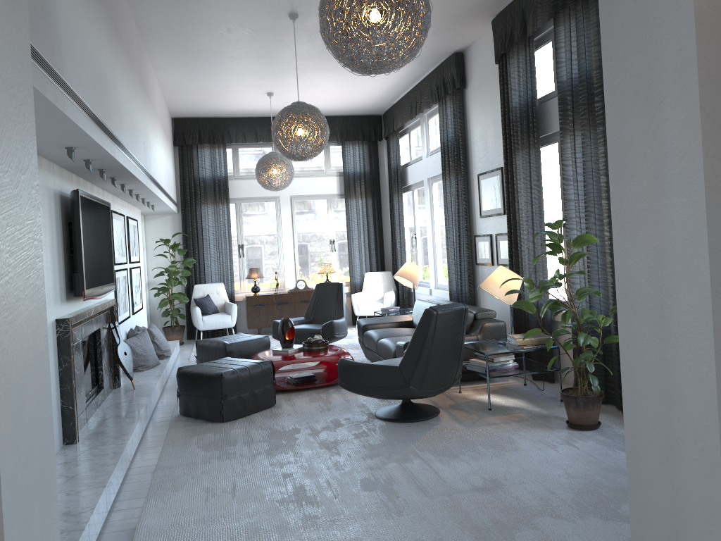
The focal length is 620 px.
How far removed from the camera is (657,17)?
1308mm

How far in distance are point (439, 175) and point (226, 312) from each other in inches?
145

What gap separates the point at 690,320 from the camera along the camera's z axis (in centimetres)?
127

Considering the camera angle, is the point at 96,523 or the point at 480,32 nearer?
the point at 96,523

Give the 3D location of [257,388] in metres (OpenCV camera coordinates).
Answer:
(-0.80, 1.11, 4.85)

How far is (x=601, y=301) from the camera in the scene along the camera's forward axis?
4480mm

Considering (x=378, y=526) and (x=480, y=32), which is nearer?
(x=378, y=526)

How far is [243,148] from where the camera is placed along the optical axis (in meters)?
9.59

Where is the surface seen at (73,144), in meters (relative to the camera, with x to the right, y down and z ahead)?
(-1.55, -0.54, 3.37)

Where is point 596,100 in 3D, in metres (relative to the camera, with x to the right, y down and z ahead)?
(1.65, -1.01, 4.36)

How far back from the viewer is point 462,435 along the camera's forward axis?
156 inches

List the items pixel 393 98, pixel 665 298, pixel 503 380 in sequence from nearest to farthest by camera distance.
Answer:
1. pixel 665 298
2. pixel 503 380
3. pixel 393 98

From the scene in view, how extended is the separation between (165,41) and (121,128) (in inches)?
81.9

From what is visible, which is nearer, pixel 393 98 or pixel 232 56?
pixel 232 56

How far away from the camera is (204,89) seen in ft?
25.6

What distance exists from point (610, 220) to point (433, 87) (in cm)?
372

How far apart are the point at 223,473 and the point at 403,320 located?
138 inches

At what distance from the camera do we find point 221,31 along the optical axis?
5781mm

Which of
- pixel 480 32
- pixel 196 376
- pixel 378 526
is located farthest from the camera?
pixel 480 32

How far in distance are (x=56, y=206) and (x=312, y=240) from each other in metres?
5.96

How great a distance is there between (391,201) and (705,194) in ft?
27.8

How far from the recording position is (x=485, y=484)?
3.16 meters

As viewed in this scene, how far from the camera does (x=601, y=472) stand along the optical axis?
3.22m
